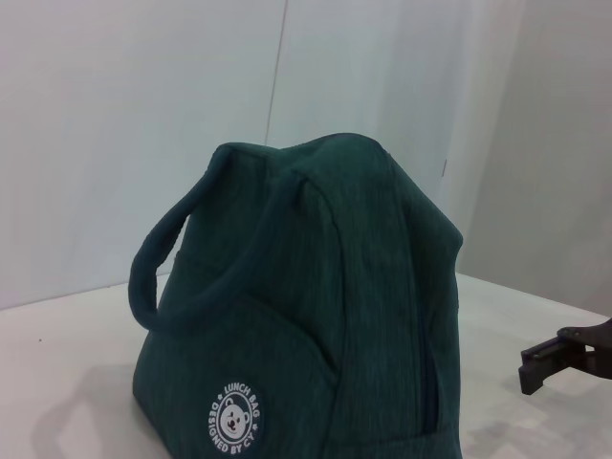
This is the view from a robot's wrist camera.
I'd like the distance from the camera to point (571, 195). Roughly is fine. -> about 1392 millimeters
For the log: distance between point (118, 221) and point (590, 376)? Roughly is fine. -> about 519 millimeters
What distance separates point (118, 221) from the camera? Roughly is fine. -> about 575 millimeters
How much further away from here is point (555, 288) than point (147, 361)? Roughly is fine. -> about 1037 millimeters
